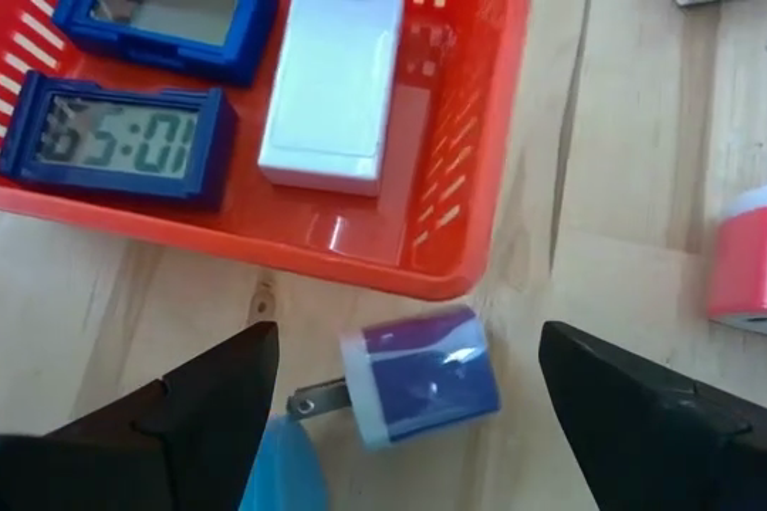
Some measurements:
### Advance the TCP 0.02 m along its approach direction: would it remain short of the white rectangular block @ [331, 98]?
yes

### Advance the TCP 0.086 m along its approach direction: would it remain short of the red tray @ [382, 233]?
no

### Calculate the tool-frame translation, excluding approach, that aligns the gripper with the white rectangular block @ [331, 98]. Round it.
2 cm to the left and 5 cm up

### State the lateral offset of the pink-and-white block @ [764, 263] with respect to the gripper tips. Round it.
9 cm to the right

